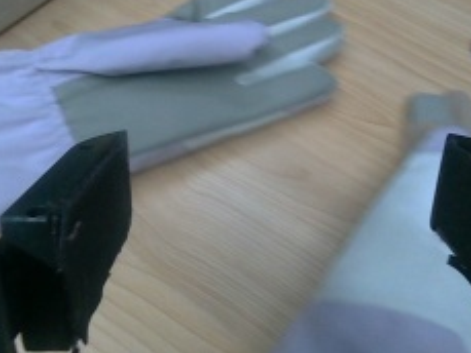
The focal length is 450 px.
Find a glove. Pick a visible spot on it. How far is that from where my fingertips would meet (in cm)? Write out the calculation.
Where the fingertips would meet: at (273, 167), depth: about 11.2 cm
Glove: at (186, 79), depth: about 26.1 cm
Forward = object depth - fingertip depth = 26.1 - 11.2 = 14.9 cm
Right of the fingertips: about -3.9 cm
Down from the fingertips: about -4.3 cm
Straight-line distance = sqrt(forward^2 + right^2 + down^2) = sqrt(14.9^2 + (-3.9)^2 + (-4.3)^2) = 16.0 cm
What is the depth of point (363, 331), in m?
0.167
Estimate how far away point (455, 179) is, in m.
0.090
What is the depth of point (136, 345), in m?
0.210
